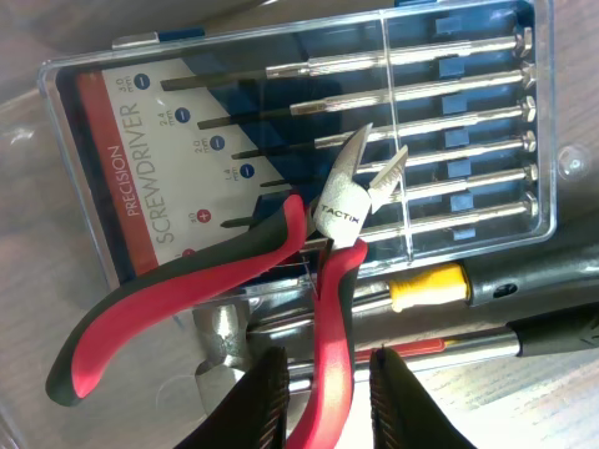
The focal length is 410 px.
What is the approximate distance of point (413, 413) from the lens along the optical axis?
6.2cm

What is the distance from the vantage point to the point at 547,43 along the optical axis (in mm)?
111

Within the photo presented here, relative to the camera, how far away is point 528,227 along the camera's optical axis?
0.389 feet

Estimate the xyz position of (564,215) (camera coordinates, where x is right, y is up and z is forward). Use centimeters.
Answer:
(9.2, 0.3, 13.3)

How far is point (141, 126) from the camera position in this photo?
116 mm

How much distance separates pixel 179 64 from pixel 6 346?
10.5 centimetres

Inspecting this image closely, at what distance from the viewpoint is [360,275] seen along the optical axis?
12.2 centimetres

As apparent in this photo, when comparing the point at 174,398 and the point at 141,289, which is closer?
the point at 141,289

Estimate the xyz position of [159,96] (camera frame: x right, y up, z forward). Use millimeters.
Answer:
(-38, 35, 114)

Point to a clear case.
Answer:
[303,125]

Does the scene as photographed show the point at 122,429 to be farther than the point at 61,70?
Yes

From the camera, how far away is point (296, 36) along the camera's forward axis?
0.110 m

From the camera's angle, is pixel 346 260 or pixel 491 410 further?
pixel 491 410

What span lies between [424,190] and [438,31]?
4.5 centimetres

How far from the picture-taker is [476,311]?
13.6 cm

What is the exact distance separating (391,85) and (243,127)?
0.142 ft

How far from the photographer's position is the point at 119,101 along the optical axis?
114 mm

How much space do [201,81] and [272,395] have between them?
0.273 feet
